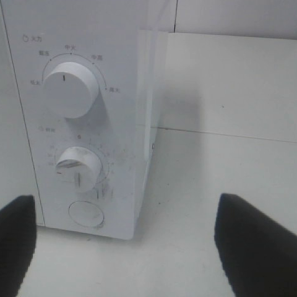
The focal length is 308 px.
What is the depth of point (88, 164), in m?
0.247
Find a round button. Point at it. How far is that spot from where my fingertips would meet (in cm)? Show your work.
Where the fingertips would meet: at (126, 217), depth ≈ 12.0 cm
Round button: at (85, 213), depth ≈ 30.3 cm
Forward = object depth - fingertip depth = 30.3 - 12.0 = 18.3 cm
Right of the fingertips ≈ -3.9 cm
Down from the fingertips ≈ 4.4 cm
Total distance = sqrt(forward^2 + right^2 + down^2) = sqrt(18.3^2 + (-3.9)^2 + 4.4^2) = 19.2 cm
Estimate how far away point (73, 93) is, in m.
0.213
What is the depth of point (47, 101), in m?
0.220
